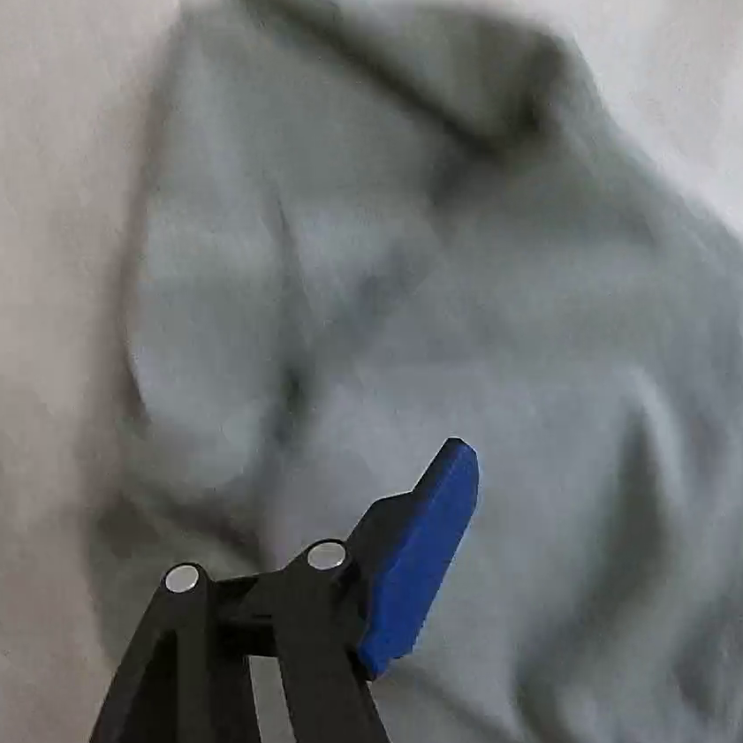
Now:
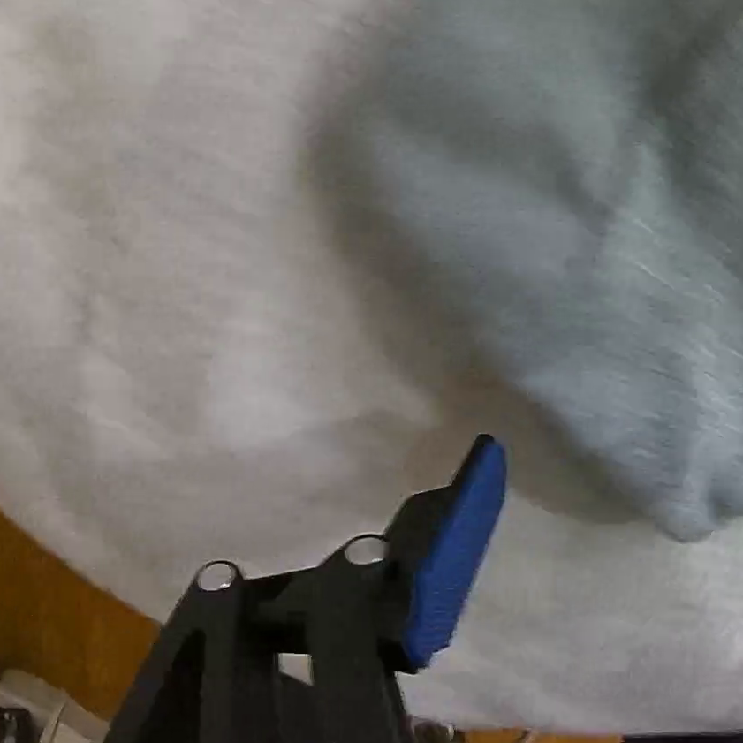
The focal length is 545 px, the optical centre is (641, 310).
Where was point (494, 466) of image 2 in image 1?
on the gripper
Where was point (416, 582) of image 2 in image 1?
on the gripper
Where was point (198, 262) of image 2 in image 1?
out of view
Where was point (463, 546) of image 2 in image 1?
on the gripper
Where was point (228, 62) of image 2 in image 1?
out of view
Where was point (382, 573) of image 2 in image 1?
on the gripper
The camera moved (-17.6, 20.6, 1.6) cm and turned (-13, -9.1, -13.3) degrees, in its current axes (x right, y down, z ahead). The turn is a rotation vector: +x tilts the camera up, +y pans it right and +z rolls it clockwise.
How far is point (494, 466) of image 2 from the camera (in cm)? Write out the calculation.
Match in image 1: it moves with the camera, so can't triangulate
Estimated depth ≈ 10.9 cm
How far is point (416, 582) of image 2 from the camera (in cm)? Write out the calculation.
Match in image 1: it moves with the camera, so can't triangulate
Estimated depth ≈ 6.8 cm
